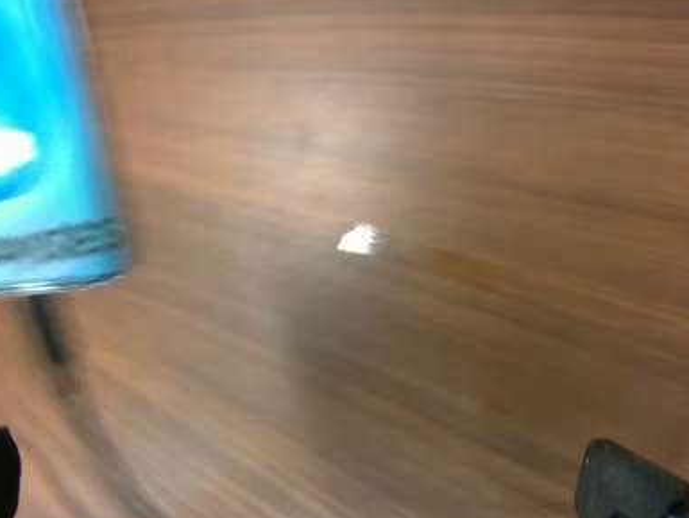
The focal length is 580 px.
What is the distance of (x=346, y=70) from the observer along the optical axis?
38.4 cm

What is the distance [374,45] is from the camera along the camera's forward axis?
1.242ft

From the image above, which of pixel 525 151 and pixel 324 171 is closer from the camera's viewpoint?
pixel 525 151

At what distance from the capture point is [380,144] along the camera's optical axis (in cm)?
36.2

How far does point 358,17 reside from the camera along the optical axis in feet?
1.275

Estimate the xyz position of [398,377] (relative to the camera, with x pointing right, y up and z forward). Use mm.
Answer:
(29, -66, 328)

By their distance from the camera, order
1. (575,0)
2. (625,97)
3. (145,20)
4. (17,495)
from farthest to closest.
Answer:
(145,20)
(575,0)
(625,97)
(17,495)

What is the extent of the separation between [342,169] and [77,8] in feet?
1.212

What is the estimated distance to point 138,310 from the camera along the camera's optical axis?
429mm

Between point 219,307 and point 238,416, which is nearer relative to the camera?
point 238,416

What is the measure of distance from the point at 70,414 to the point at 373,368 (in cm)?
26.3

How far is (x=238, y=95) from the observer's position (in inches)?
16.73

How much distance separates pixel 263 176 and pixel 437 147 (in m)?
0.123

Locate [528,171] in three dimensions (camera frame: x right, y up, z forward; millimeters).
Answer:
(97, 47, 317)

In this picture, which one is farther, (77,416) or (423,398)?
(77,416)

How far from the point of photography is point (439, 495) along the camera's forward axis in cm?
30.5

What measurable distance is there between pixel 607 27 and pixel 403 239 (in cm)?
15.4

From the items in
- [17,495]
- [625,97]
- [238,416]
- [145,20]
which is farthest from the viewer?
[145,20]

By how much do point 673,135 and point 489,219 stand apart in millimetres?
94

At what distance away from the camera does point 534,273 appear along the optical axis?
1.005 feet

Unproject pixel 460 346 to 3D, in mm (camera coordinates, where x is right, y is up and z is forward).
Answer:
(61, -47, 315)

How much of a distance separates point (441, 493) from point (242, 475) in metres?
0.127

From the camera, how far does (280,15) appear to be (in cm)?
42.2
